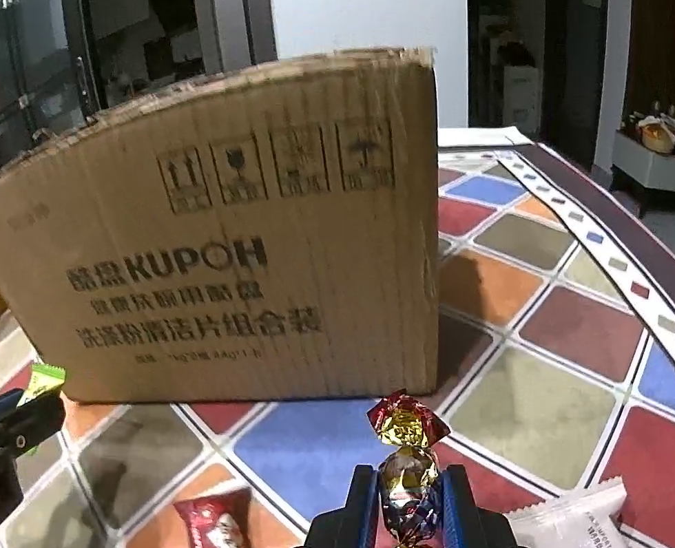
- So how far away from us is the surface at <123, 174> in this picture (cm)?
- roughly 14.3 cm
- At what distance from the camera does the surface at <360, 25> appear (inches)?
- roughly 46.1 in
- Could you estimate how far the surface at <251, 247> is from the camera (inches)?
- roughly 6.1 in
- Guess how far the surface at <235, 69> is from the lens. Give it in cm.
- roughly 139.0 cm
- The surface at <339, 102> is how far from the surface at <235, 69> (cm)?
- roughly 149.8 cm
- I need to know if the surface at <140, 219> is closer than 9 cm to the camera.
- nope
